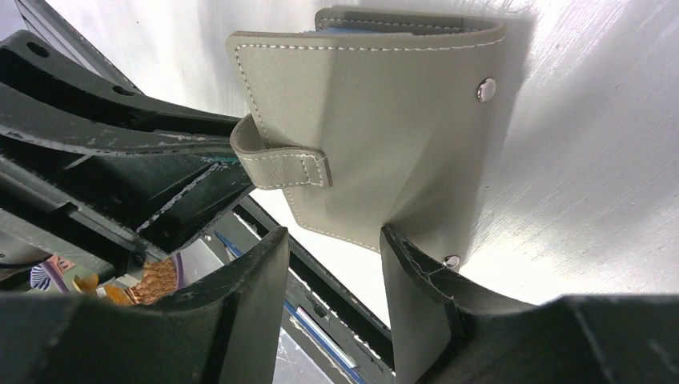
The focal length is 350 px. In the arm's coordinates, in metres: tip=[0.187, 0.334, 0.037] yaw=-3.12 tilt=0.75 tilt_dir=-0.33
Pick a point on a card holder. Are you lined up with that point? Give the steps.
Card holder: pixel (361, 135)
Where the gripper would land if lowered vertically: (343, 225)
Error right in the image: about 0.014 m
Error up in the image: about 0.052 m
Image right, in the arm's axes = (cos(yaw), sin(yaw)) = (cos(-3.12), sin(-3.12)) = (-1.000, -0.022)
Image up, in the arm's axes = (-sin(yaw), cos(yaw)) = (0.022, -1.000)
Move = error right * image right + error up * image up = 0.014 * (-1.000, -0.022) + 0.052 * (0.022, -1.000) = (-0.013, -0.052) m
Target = tip + move = (0.187, 0.334) + (-0.013, -0.052) = (0.174, 0.282) m
Length of the move = sqrt((-0.013)^2 + (-0.052)^2) = 0.054 m
Lined up (within 0.02 m)? 0.054 >= 0.02, so no
